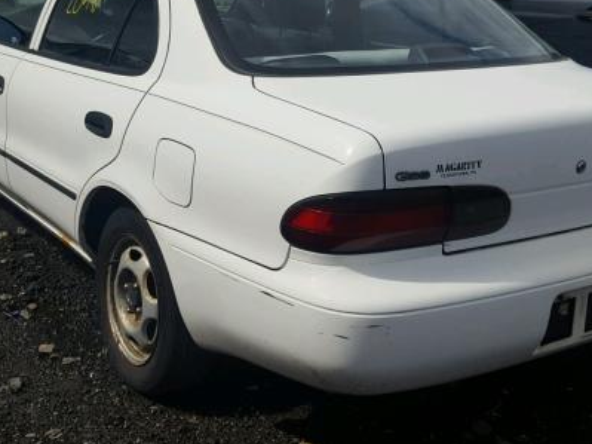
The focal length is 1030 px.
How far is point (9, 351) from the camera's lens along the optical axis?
3.77 metres

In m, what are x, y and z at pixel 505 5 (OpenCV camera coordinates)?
(1.23, -1.27, 5.97)

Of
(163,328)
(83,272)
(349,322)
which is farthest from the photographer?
(83,272)

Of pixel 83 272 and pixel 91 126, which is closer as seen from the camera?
pixel 91 126

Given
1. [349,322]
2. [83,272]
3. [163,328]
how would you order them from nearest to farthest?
[349,322], [163,328], [83,272]

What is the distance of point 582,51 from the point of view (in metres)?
5.45

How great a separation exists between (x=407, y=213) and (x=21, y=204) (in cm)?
219

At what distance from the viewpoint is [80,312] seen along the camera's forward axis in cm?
411

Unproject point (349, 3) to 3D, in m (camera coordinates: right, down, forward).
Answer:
(0.18, -0.75, 3.51)

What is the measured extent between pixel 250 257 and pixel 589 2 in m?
3.45

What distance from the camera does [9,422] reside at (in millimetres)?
3273

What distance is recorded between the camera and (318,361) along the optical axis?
2639mm

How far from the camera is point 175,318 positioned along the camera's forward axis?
314cm

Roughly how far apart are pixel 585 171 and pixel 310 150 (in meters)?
0.82

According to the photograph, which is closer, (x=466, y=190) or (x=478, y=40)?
(x=466, y=190)

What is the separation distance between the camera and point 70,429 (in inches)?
127

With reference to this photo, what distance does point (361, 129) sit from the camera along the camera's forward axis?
2625 millimetres

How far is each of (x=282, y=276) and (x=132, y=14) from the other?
134cm

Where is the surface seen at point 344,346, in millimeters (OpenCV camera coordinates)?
(122, 309, 2582)

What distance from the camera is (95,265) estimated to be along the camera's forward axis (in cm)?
360

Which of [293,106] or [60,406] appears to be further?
[60,406]

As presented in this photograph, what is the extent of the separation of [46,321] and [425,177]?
198 cm

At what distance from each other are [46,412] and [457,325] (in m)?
1.44
